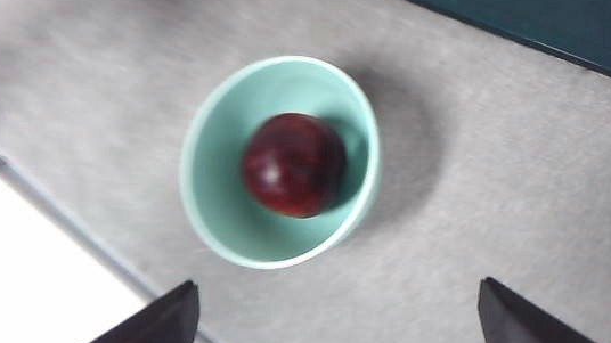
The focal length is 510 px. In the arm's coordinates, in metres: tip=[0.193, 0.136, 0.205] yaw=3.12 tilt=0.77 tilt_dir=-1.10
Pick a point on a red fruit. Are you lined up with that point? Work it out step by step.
Red fruit: at (292, 165)
Spot straight below the gripper: (474, 316)
Gap right in the picture ≈ -0.080 m
Gap up in the picture ≈ 0.075 m
Picture right, in the arm's axes = (cos(yaw), sin(yaw)) = (cos(3.12), sin(3.12)) = (-1.000, 0.022)
Picture up, in the arm's axes = (-sin(yaw), cos(yaw)) = (-0.022, -1.000)
Move = gap right × picture right + gap up × picture up = -0.080 × (-1.000, 0.022) + 0.075 × (-0.022, -1.000) = (0.078, -0.077) m
Goal = tip + move = (0.193, 0.136) + (0.078, -0.077) = (0.271, 0.059) m
Length of the move = √(0.078² + (-0.077)²) = 0.110 m
Lined up (within 0.02 m)? 0.110 ≥ 0.02, so no
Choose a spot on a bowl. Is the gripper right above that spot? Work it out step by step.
Bowl: at (252, 236)
Spot straight below the gripper: (474, 316)
Gap right in the picture ≈ -0.121 m
Gap up in the picture ≈ 0.043 m
Picture right, in the arm's axes = (cos(yaw), sin(yaw)) = (cos(3.12), sin(3.12)) = (-1.000, 0.022)
Picture up, in the arm's axes = (-sin(yaw), cos(yaw)) = (-0.022, -1.000)
Move = gap right × picture right + gap up × picture up = -0.121 × (-1.000, 0.022) + 0.043 × (-0.022, -1.000) = (0.120, -0.046) m
Goal = tip + move = (0.193, 0.136) + (0.120, -0.046) = (0.313, 0.090) m
Length of the move = √(0.120² + (-0.046)²) = 0.129 m
Lined up (within 0.02 m)? 0.129 ≥ 0.02, so no
